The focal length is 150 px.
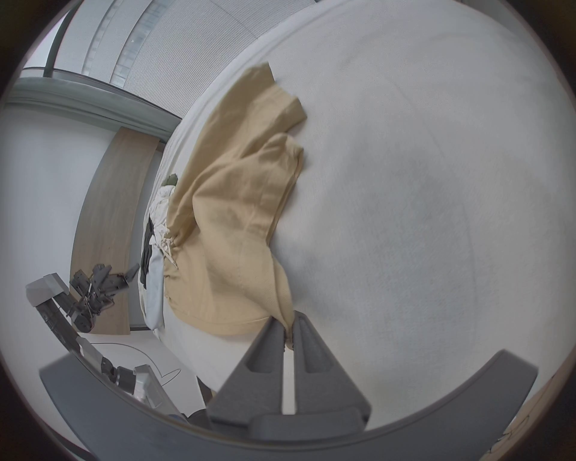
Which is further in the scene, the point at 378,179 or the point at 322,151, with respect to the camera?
the point at 322,151

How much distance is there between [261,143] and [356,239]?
14.0 cm

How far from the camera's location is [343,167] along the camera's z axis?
12.0 centimetres

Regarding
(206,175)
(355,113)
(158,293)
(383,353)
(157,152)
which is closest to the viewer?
(383,353)

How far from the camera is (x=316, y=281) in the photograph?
0.123 meters

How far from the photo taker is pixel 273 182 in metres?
0.144

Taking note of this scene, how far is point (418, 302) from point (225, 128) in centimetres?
32.6

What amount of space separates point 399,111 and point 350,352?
0.203 metres

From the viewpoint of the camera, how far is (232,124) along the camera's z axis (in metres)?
0.225

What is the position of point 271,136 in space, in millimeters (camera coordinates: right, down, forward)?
(-18, -105, 157)

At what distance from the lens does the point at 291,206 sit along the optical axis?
0.146 m

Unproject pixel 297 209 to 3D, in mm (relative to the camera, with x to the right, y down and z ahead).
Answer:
(9, -19, 142)

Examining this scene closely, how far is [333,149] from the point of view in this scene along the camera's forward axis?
0.127 m

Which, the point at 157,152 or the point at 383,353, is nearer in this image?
the point at 383,353

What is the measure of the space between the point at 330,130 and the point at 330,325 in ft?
0.571

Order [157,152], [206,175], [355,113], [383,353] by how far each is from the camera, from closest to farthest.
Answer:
[383,353], [355,113], [206,175], [157,152]

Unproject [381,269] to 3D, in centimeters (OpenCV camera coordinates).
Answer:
(6.5, 2.7, 9.4)

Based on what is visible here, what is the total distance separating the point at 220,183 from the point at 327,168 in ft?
0.341

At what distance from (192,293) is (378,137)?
0.345m

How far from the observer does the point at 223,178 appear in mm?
144

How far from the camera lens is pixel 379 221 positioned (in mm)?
99

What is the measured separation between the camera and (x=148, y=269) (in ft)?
1.491

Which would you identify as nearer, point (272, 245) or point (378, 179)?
point (378, 179)
